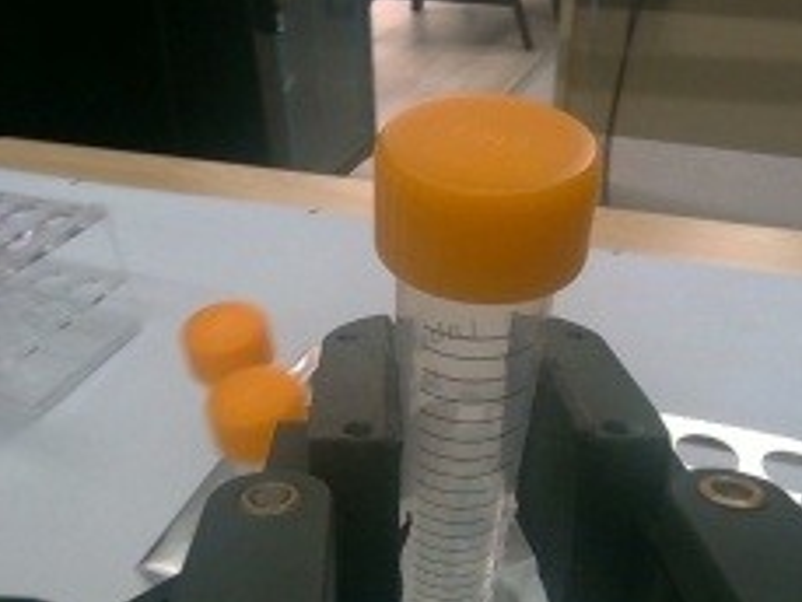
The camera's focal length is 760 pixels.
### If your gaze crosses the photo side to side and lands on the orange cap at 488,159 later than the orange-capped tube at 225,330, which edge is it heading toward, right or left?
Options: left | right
right

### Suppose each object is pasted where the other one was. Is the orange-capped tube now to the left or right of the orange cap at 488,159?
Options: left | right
right

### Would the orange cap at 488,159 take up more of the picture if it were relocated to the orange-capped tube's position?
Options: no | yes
no

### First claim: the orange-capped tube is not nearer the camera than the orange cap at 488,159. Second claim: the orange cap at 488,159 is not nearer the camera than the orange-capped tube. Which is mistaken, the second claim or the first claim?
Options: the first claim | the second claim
the second claim

